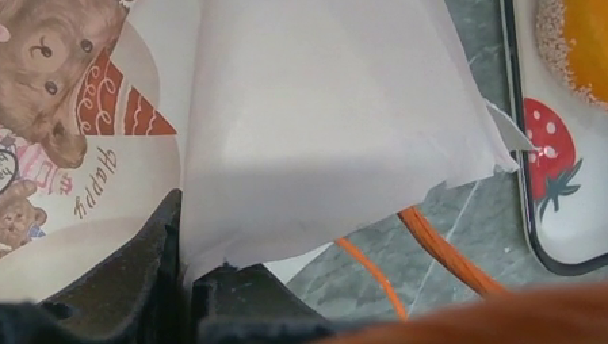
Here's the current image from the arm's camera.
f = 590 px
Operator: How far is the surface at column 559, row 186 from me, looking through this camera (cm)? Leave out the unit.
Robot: 43.7
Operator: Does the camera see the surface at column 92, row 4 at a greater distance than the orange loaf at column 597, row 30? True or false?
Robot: false
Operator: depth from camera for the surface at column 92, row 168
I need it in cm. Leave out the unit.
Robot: 27.7
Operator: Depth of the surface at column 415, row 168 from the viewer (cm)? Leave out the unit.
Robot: 14.7
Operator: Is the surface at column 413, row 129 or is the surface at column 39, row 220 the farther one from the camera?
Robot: surface at column 39, row 220
